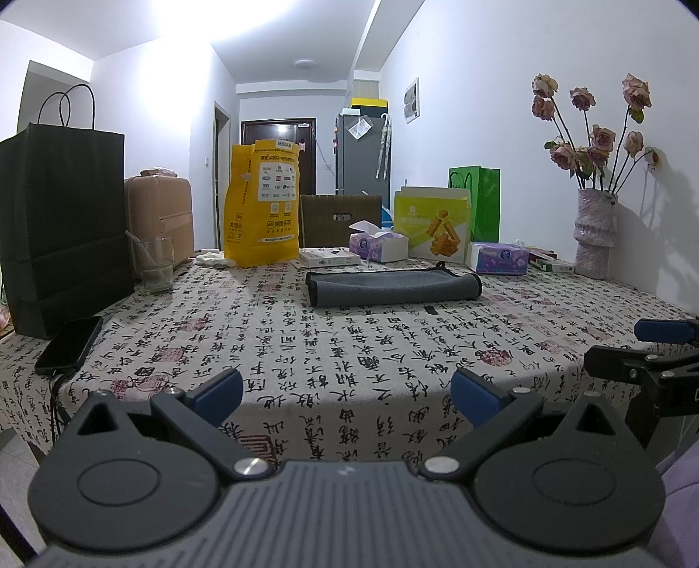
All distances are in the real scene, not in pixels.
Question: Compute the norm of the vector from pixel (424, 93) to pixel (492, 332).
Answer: 234.0 cm

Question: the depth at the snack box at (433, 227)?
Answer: 83.5 cm

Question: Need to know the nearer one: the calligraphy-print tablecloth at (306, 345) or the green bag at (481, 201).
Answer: the calligraphy-print tablecloth

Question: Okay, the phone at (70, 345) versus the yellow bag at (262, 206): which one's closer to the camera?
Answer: the phone

